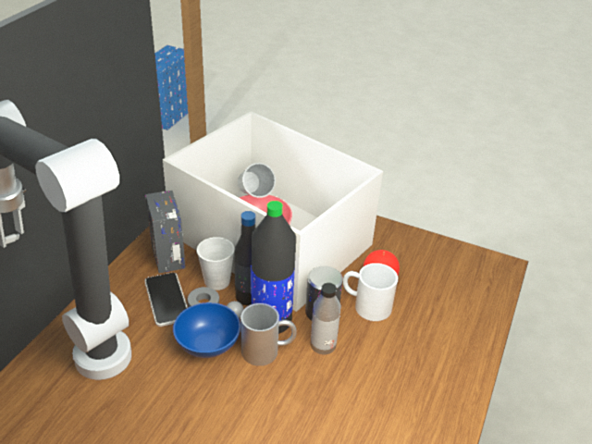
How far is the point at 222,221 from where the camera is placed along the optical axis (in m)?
1.490

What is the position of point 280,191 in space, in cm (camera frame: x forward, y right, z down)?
(177.7, -4.0, -7.9)

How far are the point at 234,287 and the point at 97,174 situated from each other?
583mm

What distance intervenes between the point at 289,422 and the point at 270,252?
318 millimetres

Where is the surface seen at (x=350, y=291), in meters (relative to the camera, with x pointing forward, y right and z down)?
(1.493, 0.120, 0.155)

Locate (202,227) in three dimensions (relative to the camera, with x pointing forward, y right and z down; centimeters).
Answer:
(155.4, -21.7, 1.2)

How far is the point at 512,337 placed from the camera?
235.2 centimetres

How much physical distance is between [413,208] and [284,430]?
1805 millimetres

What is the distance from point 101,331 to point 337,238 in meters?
0.536

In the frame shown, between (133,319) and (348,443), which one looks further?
(133,319)

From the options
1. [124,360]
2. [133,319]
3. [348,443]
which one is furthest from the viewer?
[133,319]

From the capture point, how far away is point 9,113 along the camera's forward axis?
1.208 meters

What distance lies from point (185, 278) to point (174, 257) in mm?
55

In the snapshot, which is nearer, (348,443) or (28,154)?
(28,154)

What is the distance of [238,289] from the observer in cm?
146.4

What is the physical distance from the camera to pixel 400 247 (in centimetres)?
165.9

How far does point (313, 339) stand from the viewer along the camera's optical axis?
1374mm

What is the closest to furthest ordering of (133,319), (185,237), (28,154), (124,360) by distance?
(28,154)
(124,360)
(133,319)
(185,237)

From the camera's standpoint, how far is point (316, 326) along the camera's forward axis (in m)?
1.341

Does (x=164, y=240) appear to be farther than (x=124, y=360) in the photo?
Yes

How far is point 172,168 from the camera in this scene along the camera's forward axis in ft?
4.975

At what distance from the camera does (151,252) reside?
1608 mm

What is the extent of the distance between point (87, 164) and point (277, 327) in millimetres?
510
